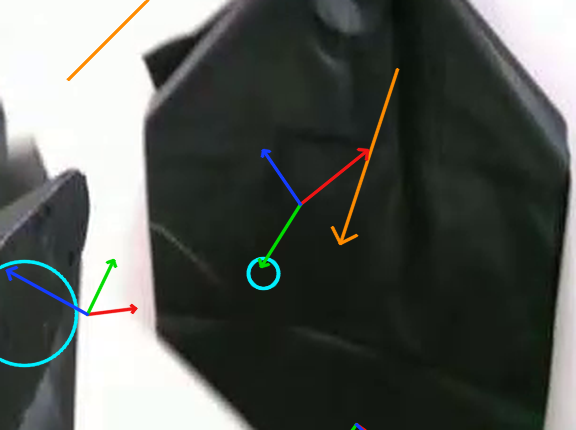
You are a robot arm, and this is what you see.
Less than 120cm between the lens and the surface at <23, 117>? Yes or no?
Yes
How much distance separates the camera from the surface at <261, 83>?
Roughly 43.6cm
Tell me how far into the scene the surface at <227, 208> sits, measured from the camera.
Roughly 46.8cm
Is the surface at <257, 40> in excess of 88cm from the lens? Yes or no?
No
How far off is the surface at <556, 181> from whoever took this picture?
Roughly 37.2cm
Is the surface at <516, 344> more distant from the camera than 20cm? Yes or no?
Yes
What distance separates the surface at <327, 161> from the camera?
Roughly 42.9cm
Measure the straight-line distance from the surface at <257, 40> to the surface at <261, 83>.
Roughly 2.3cm
